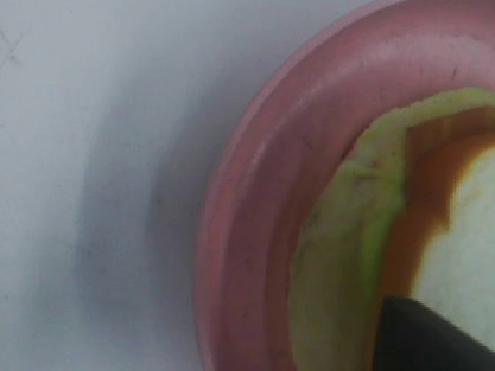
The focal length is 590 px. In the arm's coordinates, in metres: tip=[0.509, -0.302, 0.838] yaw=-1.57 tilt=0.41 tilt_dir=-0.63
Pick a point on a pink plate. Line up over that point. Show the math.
Pink plate: at (419, 43)
Spot straight below the gripper: (116, 266)
Gap right in the picture: about 0.112 m
Gap up in the picture: about 0.082 m
Picture right, in the arm's axes = (cos(yaw), sin(yaw)) = (cos(-1.57), sin(-1.57)) = (0.001, -1.000)
Picture up, in the arm's axes = (-sin(yaw), cos(yaw)) = (1.000, 0.001)
Move = gap right * picture right + gap up * picture up = 0.112 * (0.001, -1.000) + 0.082 * (1.000, 0.001) = (0.082, -0.112) m
Goal = tip + move = (0.509, -0.302) + (0.082, -0.112) = (0.591, -0.414) m
Length of the move = sqrt(0.082^2 + (-0.112)^2) = 0.139 m
Lined up before the move (within 0.02 m)? 0.139 >= 0.02, so no
